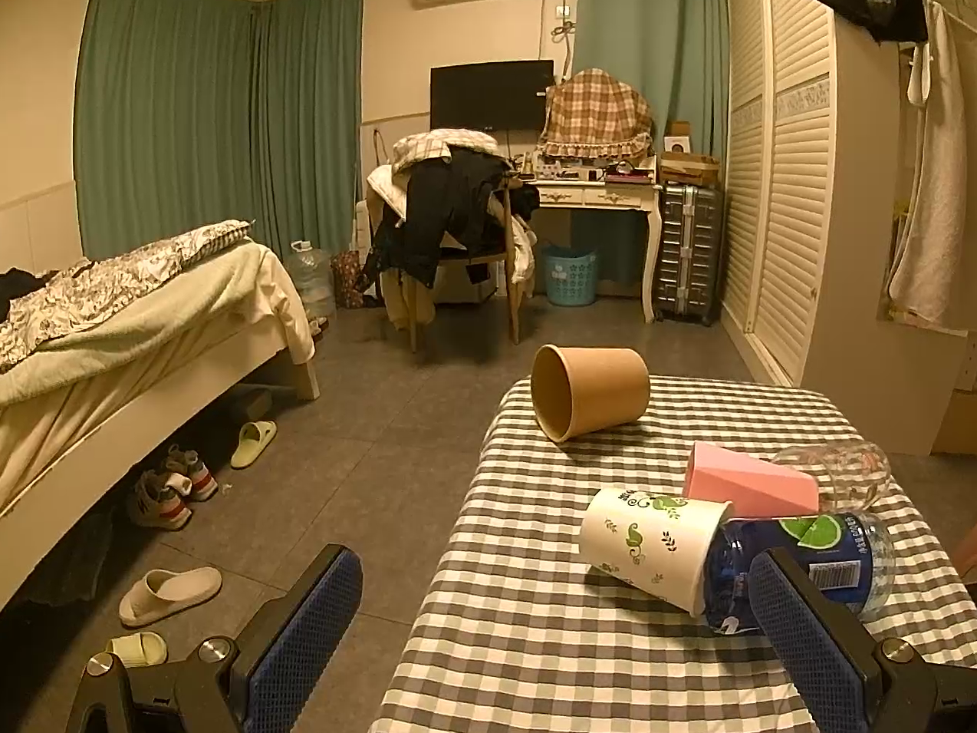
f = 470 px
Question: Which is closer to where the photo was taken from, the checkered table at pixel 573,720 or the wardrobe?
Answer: The checkered table

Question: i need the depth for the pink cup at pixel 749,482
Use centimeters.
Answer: Approximately 29.1 centimeters

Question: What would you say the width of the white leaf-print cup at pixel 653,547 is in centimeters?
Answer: Approximately 5.6 centimeters

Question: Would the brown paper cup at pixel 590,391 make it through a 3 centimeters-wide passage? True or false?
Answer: False

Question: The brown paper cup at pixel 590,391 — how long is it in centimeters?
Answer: Approximately 11.5 centimeters

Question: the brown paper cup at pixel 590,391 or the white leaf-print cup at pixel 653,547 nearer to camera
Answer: The white leaf-print cup

